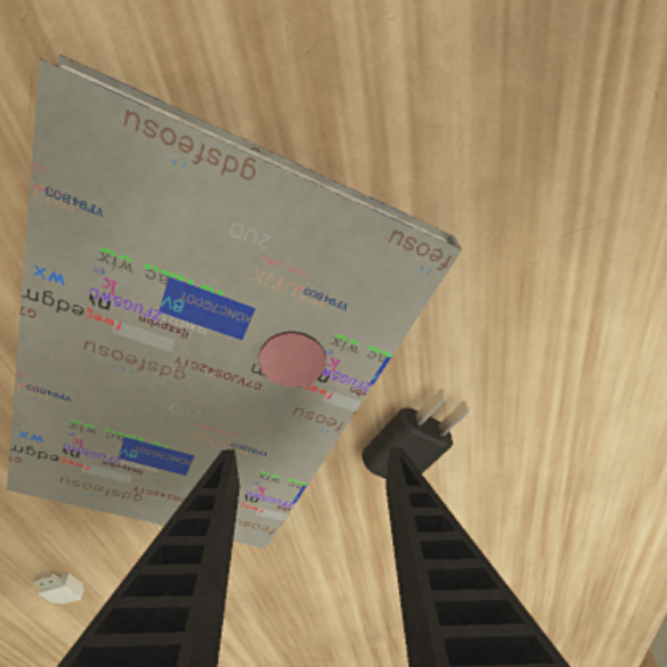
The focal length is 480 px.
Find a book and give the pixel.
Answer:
(193, 305)

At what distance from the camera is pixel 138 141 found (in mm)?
138

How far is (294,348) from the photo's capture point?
17.6 cm

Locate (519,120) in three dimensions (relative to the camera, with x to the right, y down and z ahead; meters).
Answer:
(0.055, -0.063, 0.150)

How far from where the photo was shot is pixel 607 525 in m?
0.27

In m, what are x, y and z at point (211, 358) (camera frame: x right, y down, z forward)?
(-0.046, 0.010, 0.180)

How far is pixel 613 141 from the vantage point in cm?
15.4

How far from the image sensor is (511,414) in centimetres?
21.7

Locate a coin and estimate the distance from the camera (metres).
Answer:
[292,359], 0.179 metres

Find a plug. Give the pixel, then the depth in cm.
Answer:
[414, 436], 20.1 cm

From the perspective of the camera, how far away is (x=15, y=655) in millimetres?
342

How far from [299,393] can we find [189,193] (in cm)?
8.4

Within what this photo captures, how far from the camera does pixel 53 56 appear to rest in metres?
0.14

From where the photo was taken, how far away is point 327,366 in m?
0.18
